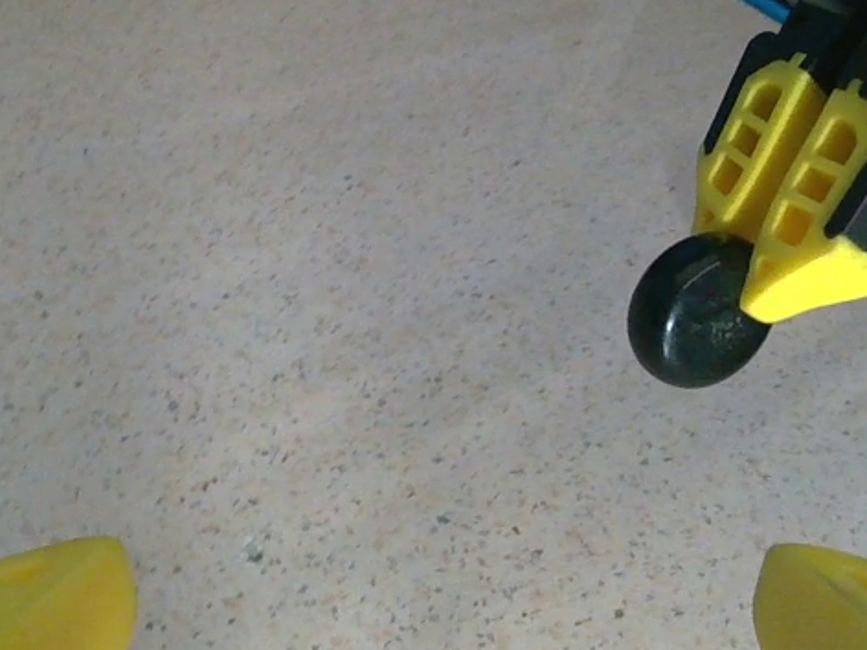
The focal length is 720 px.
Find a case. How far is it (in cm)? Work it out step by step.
Pixel: (695, 309)
Endpoints: (679, 242), (709, 384)
Size in the image = sqrt((709 - 679)^2 + (384 - 242)^2) = 145 px
Physical size ≈ 4.4 cm
Depth = focal length * physical size / size in the image = 720 * 4.4 / 145 = 21.8 cm
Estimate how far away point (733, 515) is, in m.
0.305
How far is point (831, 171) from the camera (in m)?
0.182
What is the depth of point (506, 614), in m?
0.260
